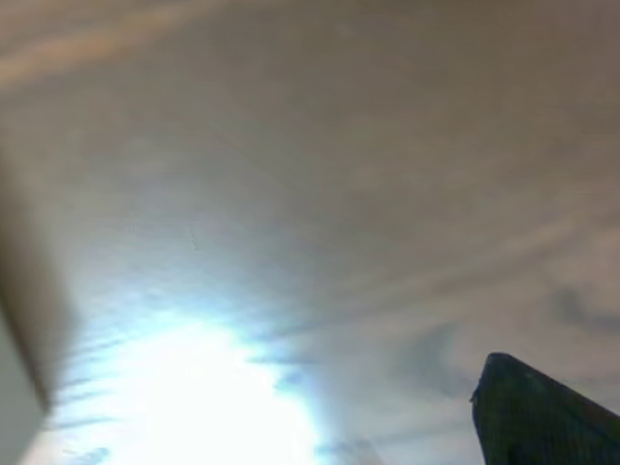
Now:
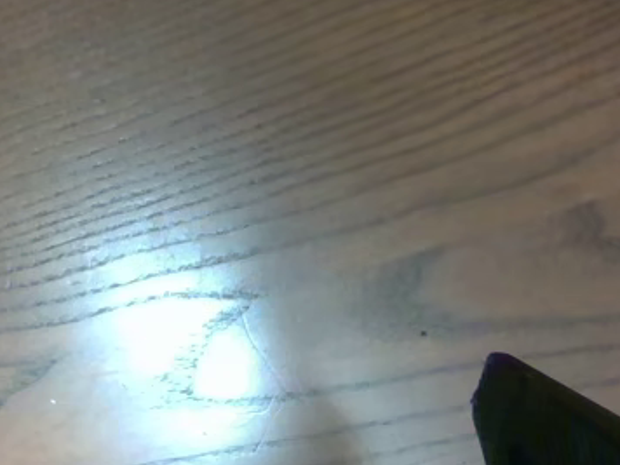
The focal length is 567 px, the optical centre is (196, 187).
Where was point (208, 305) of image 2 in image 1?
[275, 369]
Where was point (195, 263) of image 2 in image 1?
[265, 337]
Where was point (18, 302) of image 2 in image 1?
[126, 366]
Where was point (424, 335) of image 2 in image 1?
[447, 395]
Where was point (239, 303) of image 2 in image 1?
[299, 368]
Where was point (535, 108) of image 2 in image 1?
[517, 217]
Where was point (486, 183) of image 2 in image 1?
[486, 273]
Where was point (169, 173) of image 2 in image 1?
[246, 265]
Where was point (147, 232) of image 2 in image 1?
[229, 311]
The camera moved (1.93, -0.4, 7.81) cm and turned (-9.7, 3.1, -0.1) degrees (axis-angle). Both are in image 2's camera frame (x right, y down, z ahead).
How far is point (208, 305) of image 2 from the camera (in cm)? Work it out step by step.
Same point in image 1: (275, 369)
Lens distortion: small
Corrected for the turn = (275, 369) rotated by (9.7, -3.1, 0.1) degrees = (241, 267)
Shift in y = 267 - 305 = -38 px
Pixels from centre = 267 - 187 = 80 px
Depth = (focal length × move down - pixels from centre × move ahead) / shift = (567 × (-0.4) - 80 × 7.81) / (-38) = (-226.8 - 624.8) / (-38) = -851.6 / (-38) = 22.4 cm
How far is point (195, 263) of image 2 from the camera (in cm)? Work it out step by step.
Same point in image 1: (265, 337)
Lens distortion: small
Corrected for the turn = (265, 337) rotated by (9.7, -3.1, 0.1) degrees = (232, 237)
Shift in x = 232 - 195 = 37 px
Pixels from centre = 232 - 196 = 36 px
Depth = (focal length × move right - pixels from centre × move ahead) / shift = (567 × 1.93 - 36 × 7.81) / 37 = (1094.31 - 281.16) / 37 = 813.15 / 37 = 22.0 cm
